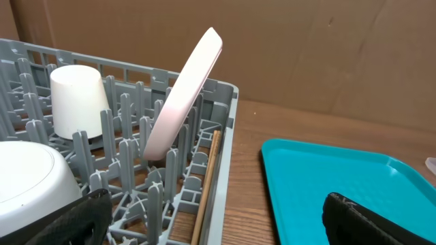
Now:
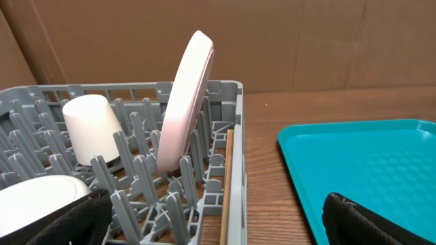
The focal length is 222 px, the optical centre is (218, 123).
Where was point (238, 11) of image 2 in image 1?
[247, 17]
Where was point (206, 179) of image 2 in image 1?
[186, 175]
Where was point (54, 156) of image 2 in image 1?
[33, 121]
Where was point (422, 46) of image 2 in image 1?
[404, 90]
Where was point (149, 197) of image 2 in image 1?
[126, 183]
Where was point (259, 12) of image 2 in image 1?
[266, 23]
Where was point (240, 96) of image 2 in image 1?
[235, 100]
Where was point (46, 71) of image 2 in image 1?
[33, 29]
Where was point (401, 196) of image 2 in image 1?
hidden
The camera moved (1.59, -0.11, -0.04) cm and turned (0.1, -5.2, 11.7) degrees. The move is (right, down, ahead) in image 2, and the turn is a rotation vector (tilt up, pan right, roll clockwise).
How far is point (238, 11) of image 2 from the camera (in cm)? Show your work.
Match in image 1: (247, 17)
Lens distortion: small
Corrected for the turn = (247, 17) rotated by (-0.1, 5.2, -11.7) degrees = (245, 10)
Shift in x = 245 - 238 = 7 px, too small to triangulate
Depth ~ 50.9 cm
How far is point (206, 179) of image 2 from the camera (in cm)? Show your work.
Match in image 1: (186, 175)
Lens distortion: small
Corrected for the turn = (186, 175) rotated by (-0.1, 5.2, -11.7) degrees = (217, 178)
Shift in x = 217 - 206 = 11 px
Pixels from centre = 217 - 218 = -1 px
Depth = (focal length * move right - pixels from centre * move ahead) / shift = (222 * 1.59 - (-1) * (-0.04)) / 11 = (352.98 - 0.04) / 11 = 352.94 / 11 = 32.1 cm
